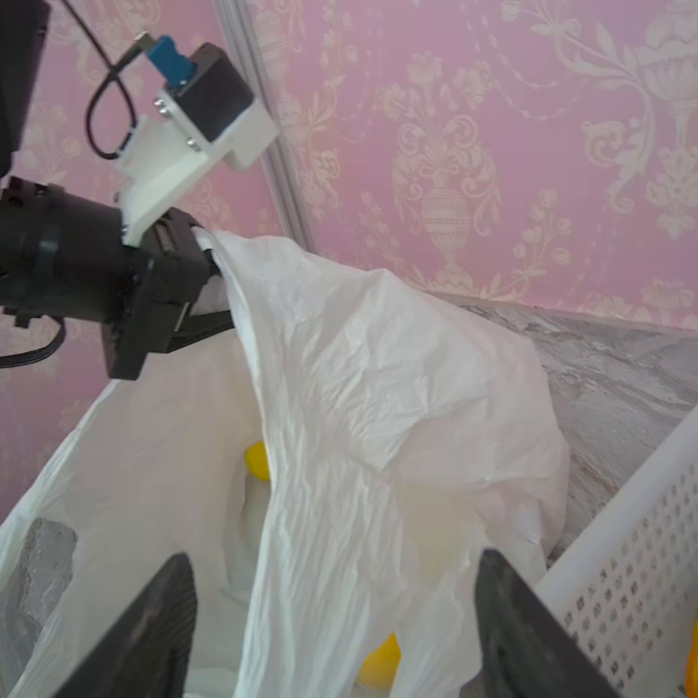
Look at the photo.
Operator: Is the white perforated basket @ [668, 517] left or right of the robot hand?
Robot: Right.
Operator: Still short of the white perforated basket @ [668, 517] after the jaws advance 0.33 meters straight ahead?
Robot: No.
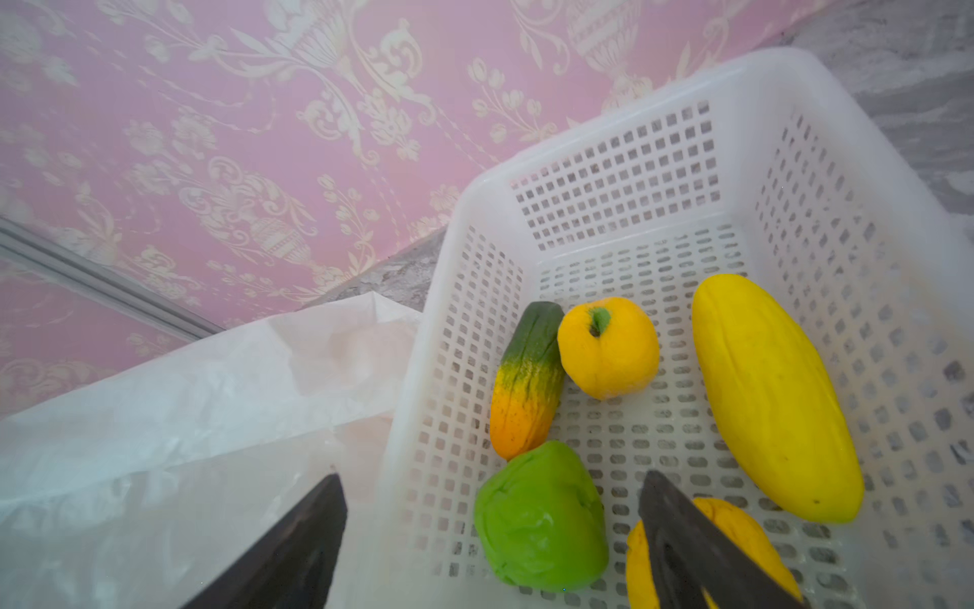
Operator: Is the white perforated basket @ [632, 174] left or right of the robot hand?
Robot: Right.
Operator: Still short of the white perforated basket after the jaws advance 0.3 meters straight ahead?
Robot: No.
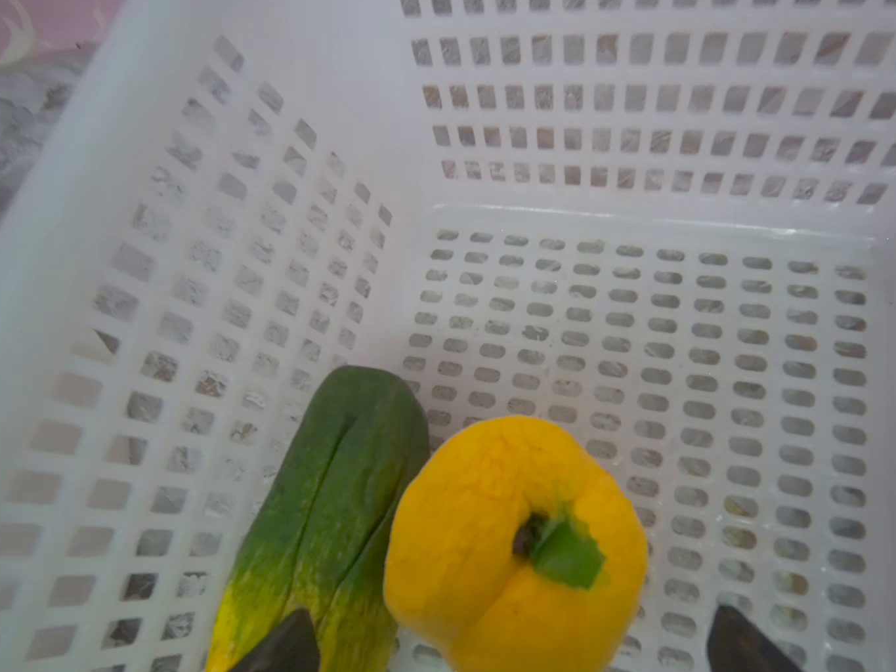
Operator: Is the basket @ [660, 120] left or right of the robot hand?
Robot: Right.
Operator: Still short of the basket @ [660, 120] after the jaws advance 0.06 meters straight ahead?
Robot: Yes.
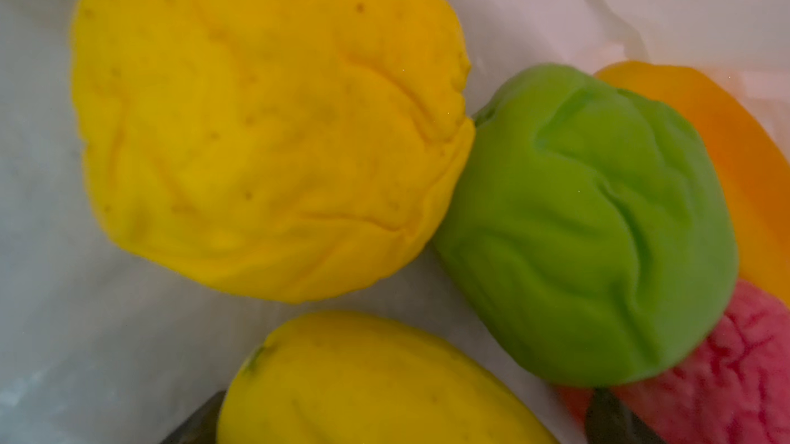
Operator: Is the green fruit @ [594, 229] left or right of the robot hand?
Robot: Right.
